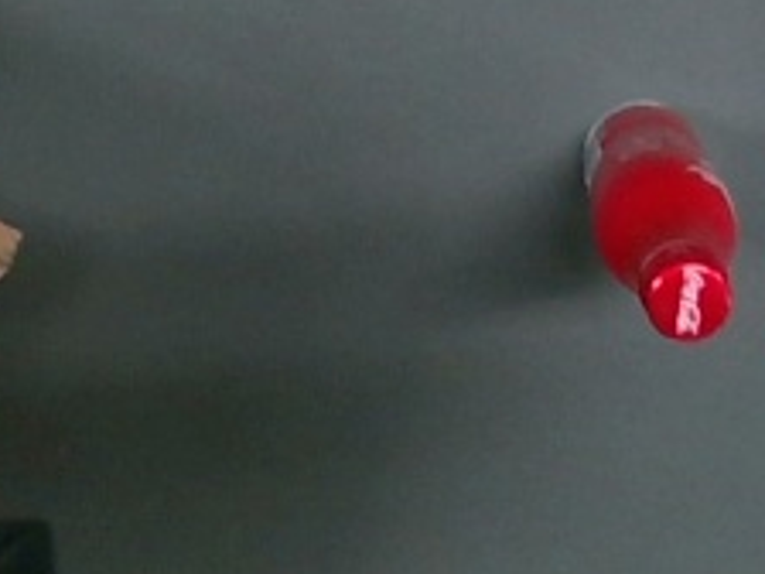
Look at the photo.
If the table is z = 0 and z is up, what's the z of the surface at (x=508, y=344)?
0.0 cm

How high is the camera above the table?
58.0 cm

